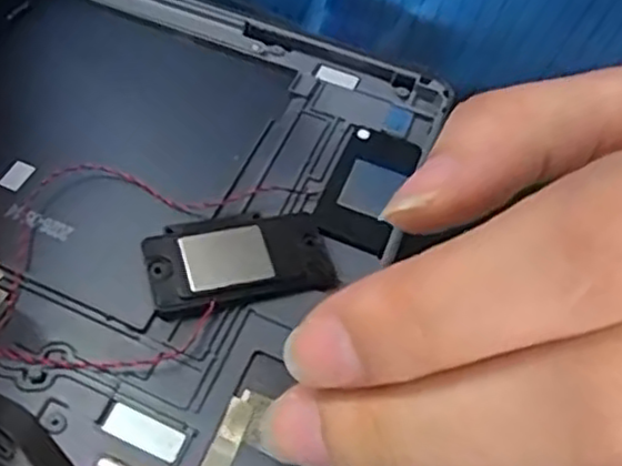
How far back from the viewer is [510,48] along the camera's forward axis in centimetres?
22.8

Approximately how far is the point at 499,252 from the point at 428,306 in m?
0.012

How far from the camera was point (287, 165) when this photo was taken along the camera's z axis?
18.4 centimetres

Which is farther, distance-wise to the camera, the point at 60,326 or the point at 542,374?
the point at 60,326

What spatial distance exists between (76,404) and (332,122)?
10.0cm

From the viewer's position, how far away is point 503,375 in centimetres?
10.0

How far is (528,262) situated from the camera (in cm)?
9.5

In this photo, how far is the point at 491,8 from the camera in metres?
0.214

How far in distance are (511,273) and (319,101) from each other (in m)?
0.113

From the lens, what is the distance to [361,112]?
0.649 ft

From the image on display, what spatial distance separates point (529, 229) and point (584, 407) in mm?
23

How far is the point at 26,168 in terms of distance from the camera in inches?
6.72

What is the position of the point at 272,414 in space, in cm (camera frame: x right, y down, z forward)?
(-0.7, 3.1, 12.5)

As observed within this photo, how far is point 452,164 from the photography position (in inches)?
5.26

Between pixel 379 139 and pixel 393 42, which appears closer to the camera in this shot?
pixel 379 139

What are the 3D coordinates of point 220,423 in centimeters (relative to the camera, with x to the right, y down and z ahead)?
(-1.8, 3.7, 14.0)

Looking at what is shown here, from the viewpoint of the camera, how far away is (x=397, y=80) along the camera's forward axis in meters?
0.207

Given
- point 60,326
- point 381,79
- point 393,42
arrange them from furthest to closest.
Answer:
point 393,42 > point 381,79 > point 60,326

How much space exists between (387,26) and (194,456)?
152 millimetres

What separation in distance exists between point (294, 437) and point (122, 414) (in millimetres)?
37

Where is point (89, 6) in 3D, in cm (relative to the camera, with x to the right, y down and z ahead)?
(-6.9, -7.1, 21.6)

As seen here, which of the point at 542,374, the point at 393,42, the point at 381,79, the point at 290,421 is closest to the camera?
the point at 542,374

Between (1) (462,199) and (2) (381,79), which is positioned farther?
(2) (381,79)
